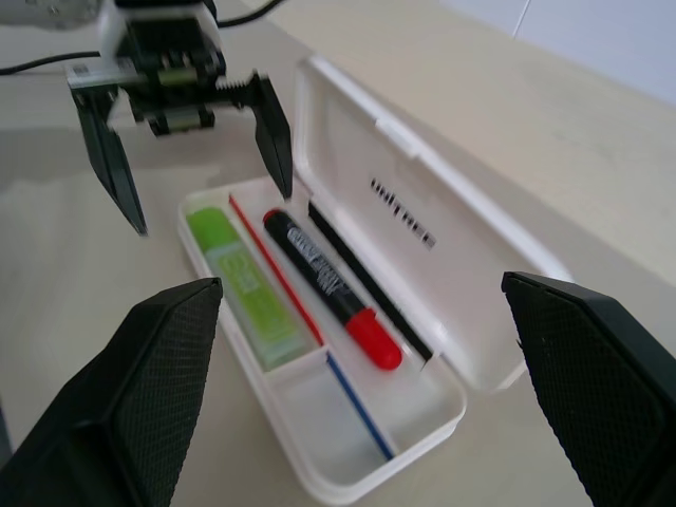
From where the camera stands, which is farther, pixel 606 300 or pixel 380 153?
pixel 380 153

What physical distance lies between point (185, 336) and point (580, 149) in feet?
1.595

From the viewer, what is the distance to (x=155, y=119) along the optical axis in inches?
9.15

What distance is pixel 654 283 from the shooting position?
12.32 inches

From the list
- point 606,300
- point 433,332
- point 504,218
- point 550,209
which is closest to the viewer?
point 606,300

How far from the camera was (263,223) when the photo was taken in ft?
0.935

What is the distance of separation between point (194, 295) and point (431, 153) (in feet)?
0.444

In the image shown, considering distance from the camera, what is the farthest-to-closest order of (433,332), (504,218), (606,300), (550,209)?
(550,209) → (433,332) → (504,218) → (606,300)

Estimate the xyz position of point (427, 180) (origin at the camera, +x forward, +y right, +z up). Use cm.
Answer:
(19.1, 4.3, 3.4)

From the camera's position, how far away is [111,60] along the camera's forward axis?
0.698 feet

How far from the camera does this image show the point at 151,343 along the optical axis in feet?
0.217

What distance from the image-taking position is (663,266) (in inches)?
12.95

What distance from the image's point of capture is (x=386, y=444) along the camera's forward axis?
0.631ft

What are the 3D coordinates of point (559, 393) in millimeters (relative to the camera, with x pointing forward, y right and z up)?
(78, 43, -26)

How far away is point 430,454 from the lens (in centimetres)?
20.0

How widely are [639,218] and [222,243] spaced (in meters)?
0.365

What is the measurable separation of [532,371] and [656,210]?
1.304 ft

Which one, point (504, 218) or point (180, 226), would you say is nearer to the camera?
point (504, 218)

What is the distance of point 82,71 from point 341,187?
0.151 metres

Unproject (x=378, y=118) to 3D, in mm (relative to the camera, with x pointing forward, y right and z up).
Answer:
(199, 22, 64)

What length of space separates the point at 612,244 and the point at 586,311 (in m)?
0.327

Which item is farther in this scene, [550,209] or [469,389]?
[550,209]

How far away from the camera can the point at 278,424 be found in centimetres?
20.3
